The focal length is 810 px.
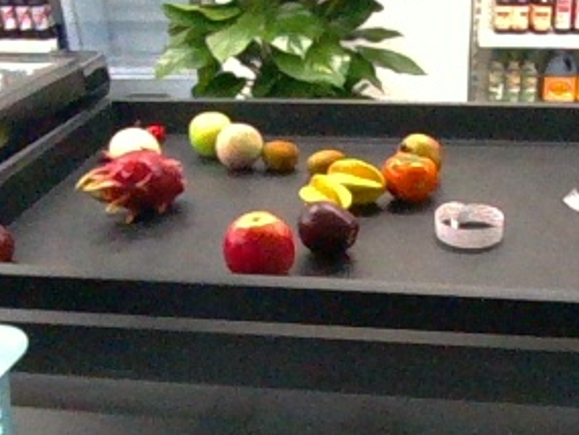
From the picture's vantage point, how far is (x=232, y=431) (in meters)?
0.790

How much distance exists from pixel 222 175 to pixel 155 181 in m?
0.160

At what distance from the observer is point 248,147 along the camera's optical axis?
55.45 inches

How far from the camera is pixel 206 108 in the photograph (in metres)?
1.603

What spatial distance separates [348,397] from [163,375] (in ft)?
0.670

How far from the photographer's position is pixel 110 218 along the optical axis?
1254 mm

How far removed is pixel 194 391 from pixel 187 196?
51.4cm

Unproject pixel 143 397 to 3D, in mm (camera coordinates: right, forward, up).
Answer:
(-153, 854, -189)

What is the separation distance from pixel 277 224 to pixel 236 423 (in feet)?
1.085

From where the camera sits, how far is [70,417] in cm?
83.3

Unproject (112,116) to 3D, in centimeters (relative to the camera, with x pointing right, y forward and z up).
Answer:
(-33.0, 160.4, 18.6)

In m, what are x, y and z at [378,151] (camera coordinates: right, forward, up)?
(0.161, 1.454, 0.116)

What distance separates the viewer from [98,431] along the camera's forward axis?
808 millimetres

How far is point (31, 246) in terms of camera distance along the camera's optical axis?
1186 mm

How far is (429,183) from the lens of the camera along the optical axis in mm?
1257

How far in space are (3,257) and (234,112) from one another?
589 millimetres

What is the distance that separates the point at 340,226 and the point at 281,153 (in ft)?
1.047

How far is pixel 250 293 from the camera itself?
90.9cm
